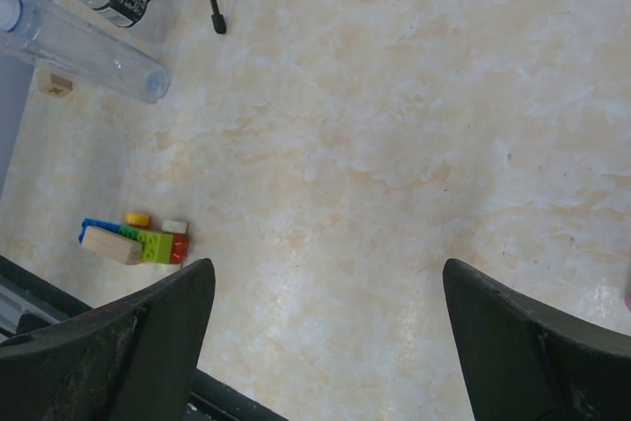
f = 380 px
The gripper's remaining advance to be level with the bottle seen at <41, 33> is 0.280 meters.
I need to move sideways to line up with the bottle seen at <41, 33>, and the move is 0.277 meters left.
